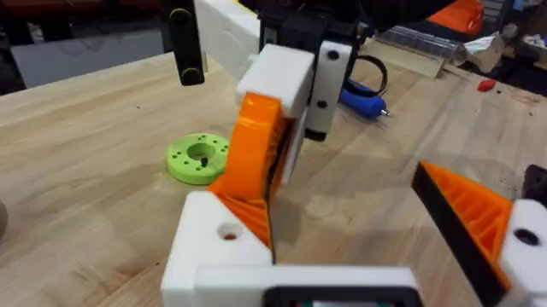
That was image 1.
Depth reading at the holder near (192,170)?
15.0 in
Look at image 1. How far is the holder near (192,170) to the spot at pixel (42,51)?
51.4 in
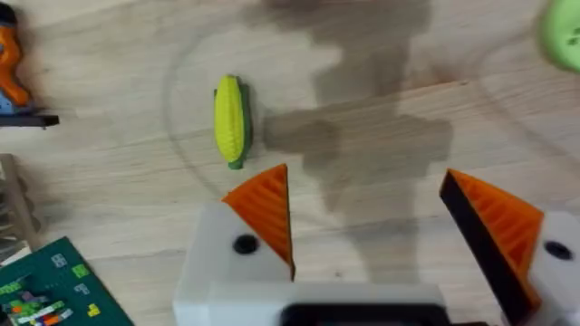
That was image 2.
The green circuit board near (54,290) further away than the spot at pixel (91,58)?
yes
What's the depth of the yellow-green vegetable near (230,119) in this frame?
12.6 in
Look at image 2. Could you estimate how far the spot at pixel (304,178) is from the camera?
14.2 in
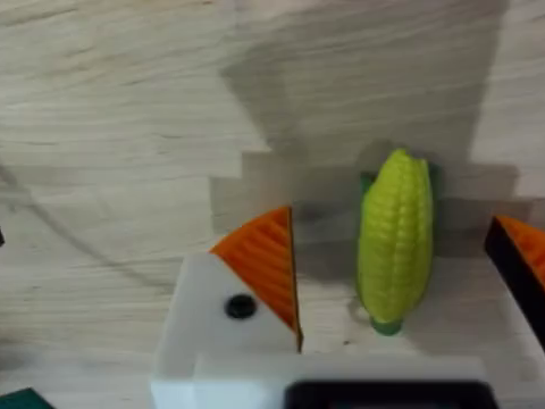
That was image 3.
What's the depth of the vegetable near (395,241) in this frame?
6.8 in
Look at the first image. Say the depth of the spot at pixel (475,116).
25.3 in
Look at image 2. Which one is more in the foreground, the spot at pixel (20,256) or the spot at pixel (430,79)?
the spot at pixel (430,79)
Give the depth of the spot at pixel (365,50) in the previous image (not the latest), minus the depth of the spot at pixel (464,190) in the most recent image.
5.1 in
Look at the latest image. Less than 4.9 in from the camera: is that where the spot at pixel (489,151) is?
no
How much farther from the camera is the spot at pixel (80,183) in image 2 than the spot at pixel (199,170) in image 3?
7.7 in
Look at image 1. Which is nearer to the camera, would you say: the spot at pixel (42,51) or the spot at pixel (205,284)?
the spot at pixel (205,284)
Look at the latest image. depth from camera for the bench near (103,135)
7.6 in
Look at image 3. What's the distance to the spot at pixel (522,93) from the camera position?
6.5 in
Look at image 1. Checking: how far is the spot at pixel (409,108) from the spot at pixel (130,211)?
21.4 in
